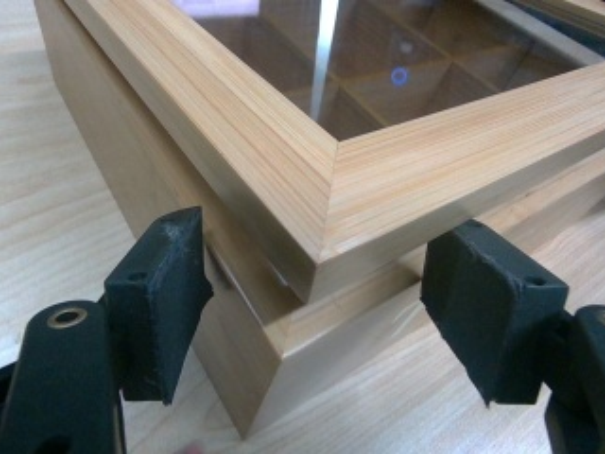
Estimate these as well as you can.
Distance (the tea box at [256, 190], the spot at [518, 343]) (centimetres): 5.2
